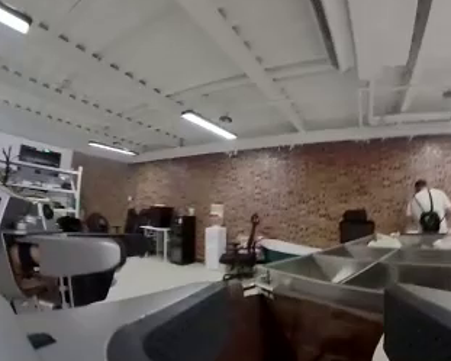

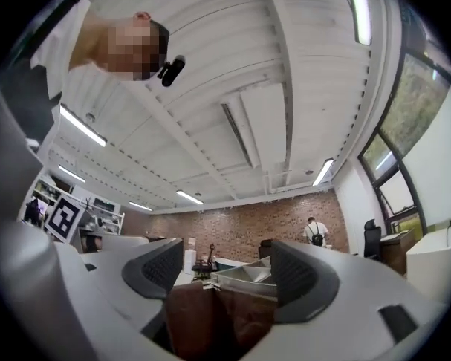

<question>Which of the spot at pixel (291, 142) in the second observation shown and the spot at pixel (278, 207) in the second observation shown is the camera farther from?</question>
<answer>The spot at pixel (278, 207) in the second observation shown is more distant.</answer>
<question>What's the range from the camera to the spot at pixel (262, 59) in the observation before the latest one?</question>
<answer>About 2.36 meters from the camera.</answer>
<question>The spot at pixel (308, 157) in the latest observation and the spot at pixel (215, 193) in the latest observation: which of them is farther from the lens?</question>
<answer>The spot at pixel (215, 193) in the latest observation is further.</answer>
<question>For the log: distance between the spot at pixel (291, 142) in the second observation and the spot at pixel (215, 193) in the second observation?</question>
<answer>Estimated: 3.05 meters.</answer>
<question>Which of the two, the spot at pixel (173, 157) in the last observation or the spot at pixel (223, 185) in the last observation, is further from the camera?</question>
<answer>the spot at pixel (223, 185) in the last observation</answer>
